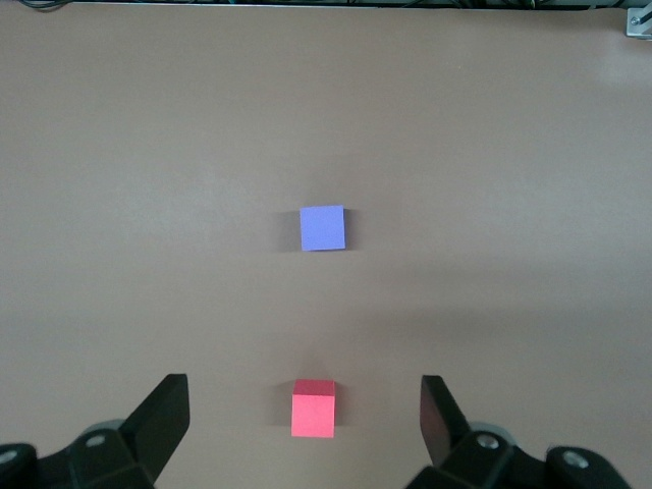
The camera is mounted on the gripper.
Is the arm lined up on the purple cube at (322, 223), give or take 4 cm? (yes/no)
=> No
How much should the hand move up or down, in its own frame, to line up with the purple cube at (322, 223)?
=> Up by 6.3 cm
